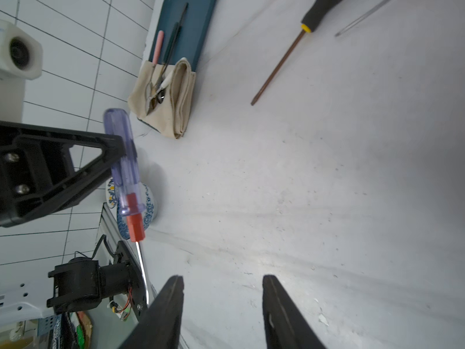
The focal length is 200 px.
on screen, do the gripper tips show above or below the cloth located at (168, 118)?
below

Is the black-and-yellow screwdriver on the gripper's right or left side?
right

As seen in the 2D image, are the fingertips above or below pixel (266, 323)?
above

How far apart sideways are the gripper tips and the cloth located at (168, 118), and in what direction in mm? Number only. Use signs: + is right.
-116

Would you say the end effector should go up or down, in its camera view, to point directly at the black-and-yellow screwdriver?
up

